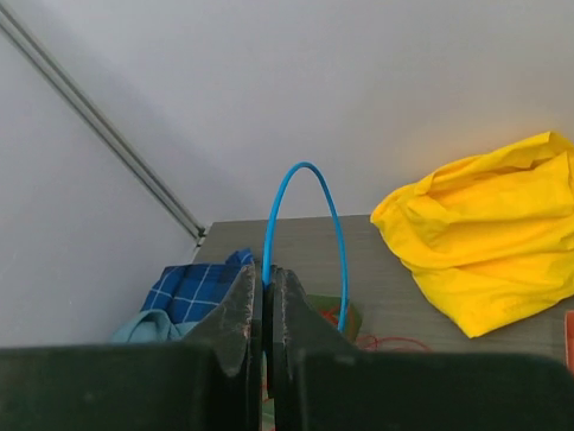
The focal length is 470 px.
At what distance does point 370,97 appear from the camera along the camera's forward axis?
2.196 feet

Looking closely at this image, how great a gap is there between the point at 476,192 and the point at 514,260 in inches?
4.10

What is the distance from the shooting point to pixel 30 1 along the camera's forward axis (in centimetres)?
72.9

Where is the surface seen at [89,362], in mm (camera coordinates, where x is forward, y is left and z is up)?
(33, 14, -11)

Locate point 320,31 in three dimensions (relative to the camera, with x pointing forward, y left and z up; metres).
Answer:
(0.612, -0.044, 0.241)

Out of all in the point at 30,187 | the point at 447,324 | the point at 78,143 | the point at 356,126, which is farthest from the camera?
the point at 78,143

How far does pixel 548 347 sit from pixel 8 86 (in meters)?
0.906

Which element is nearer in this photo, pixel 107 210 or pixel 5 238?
pixel 5 238

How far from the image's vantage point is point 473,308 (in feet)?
2.024

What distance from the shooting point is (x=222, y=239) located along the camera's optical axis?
103.1cm

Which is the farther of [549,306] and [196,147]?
[196,147]

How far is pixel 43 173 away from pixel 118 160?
163mm

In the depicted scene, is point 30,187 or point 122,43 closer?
point 122,43

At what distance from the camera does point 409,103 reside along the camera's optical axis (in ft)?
2.150

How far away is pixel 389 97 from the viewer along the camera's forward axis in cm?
65.9

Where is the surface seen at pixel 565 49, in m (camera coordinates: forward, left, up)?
(0.530, -0.316, 0.189)

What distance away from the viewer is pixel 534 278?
60.8cm

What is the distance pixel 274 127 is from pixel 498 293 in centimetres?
42.5

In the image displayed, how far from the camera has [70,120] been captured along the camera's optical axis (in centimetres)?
86.1

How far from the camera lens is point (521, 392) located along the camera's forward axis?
0.105ft

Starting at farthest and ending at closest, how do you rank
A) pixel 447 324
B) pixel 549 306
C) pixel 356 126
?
1. pixel 356 126
2. pixel 447 324
3. pixel 549 306

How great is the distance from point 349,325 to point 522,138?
1.192ft

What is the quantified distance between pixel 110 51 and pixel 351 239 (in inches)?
20.64
